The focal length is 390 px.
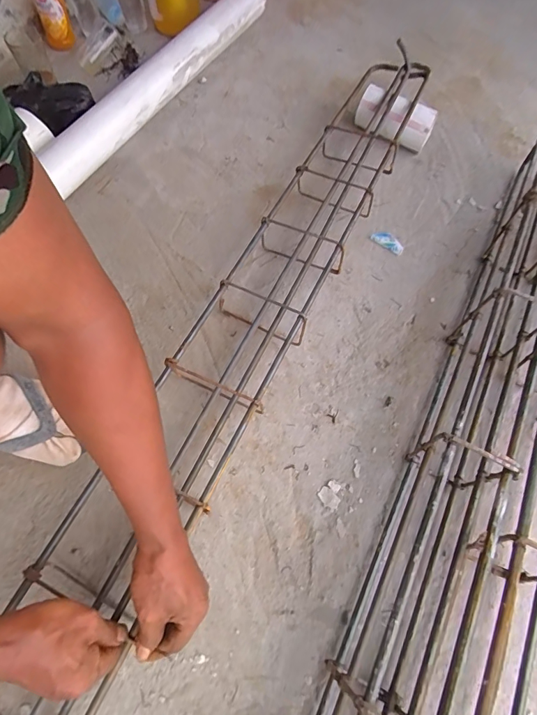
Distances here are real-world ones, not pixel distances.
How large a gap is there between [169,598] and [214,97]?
3.312 feet

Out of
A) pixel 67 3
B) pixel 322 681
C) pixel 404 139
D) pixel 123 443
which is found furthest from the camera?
pixel 67 3

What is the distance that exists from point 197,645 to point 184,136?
0.92 metres

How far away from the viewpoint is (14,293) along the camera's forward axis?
0.21m

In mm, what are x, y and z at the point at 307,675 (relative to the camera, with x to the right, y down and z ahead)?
(45, 364, 443)

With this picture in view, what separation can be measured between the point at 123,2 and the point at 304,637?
4.614ft

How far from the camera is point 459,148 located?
0.89 meters

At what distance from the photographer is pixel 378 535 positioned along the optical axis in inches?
19.82

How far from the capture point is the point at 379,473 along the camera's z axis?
54.0 centimetres

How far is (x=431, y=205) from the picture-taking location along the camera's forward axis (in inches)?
30.54

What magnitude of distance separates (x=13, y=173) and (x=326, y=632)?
535 millimetres

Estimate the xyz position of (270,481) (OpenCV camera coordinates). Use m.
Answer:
(0.002, 0.170, 0.532)

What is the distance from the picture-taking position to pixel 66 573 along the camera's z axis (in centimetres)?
47.7

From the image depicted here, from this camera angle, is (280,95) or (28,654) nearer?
(28,654)

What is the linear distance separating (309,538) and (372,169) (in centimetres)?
71.5

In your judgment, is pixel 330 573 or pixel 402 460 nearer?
pixel 330 573

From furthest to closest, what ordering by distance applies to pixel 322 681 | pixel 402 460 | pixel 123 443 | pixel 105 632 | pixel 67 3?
pixel 67 3 → pixel 402 460 → pixel 322 681 → pixel 105 632 → pixel 123 443

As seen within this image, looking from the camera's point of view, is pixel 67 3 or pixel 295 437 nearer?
pixel 295 437

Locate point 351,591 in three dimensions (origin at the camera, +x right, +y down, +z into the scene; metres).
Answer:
(0.102, 0.289, 0.478)

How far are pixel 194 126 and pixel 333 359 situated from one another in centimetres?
64.3

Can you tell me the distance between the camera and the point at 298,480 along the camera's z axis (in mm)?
534

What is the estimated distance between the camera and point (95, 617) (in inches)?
14.16

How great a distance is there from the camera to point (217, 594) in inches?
18.66
